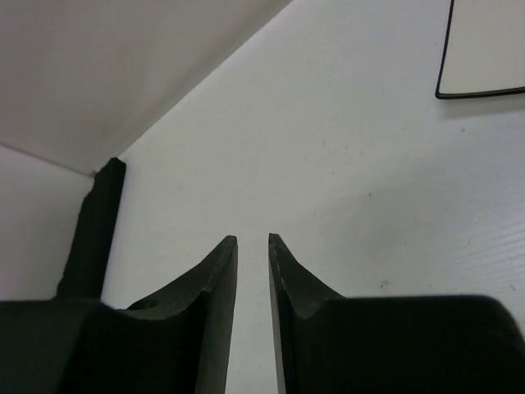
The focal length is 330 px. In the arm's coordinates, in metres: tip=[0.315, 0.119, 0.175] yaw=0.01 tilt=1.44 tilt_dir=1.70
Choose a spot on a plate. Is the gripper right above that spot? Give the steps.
Plate: pixel (485, 49)
Going straight down, the gripper lands at: (396, 295)
Gap right in the image ~ 0.117 m
Gap up in the image ~ 0.175 m
Image right, in the arm's axes = (cos(yaw), sin(yaw)) = (cos(0.01), sin(0.01)) = (1.000, 0.010)
Image up, in the arm's axes = (-sin(yaw), cos(yaw)) = (-0.010, 1.000)
Move = gap right * image right + gap up * image up = 0.117 * (1.000, 0.010) + 0.175 * (-0.010, 1.000) = (0.115, 0.176) m
Goal = tip + move = (0.315, 0.119) + (0.115, 0.176) = (0.430, 0.295) m
Distance to move = sqrt(0.115**2 + 0.176**2) = 0.210 m
Lined up (within 0.02 m)? 0.210 >= 0.02, so no
